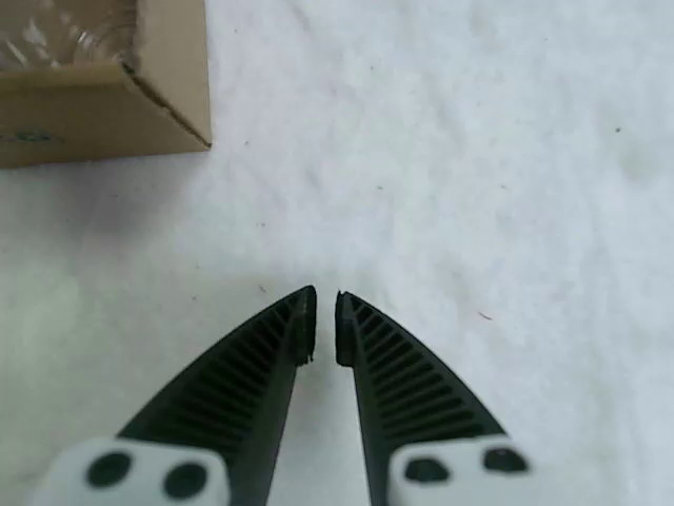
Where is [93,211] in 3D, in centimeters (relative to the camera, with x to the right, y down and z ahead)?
(-8.3, -1.3, 16.8)

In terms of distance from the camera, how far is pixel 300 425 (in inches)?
6.14

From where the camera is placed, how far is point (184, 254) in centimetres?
16.4

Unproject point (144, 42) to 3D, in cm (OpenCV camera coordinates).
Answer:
(-4.1, -4.6, 10.7)

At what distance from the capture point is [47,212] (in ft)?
0.554

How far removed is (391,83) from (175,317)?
0.359 ft

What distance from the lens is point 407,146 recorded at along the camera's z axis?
0.165 m

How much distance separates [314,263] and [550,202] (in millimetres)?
81

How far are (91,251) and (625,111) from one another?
0.619 ft

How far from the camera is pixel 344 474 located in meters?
0.154

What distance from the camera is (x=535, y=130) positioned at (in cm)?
16.3

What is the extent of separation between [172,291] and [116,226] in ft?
0.100

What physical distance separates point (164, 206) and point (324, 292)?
0.063 metres

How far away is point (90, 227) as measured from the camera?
6.58 inches

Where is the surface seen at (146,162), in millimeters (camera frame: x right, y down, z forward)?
(-64, -30, 169)

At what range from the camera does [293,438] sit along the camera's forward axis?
15.6 cm

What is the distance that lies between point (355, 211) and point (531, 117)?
0.068 meters

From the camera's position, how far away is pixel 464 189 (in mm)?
162
